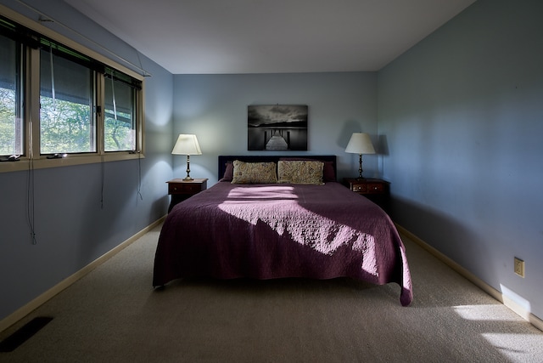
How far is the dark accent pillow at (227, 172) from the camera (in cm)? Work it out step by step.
Edges: (232, 161), (224, 181)
Real size ~ 32.8 cm
Apparent size = sqrt((232 - 224)**2 + (181 - 161)**2) = 22 px
Focal length ~ 290 px
Distance = focal length * real size / apparent size = 290 * 32.8 / 22 = 432.4 cm
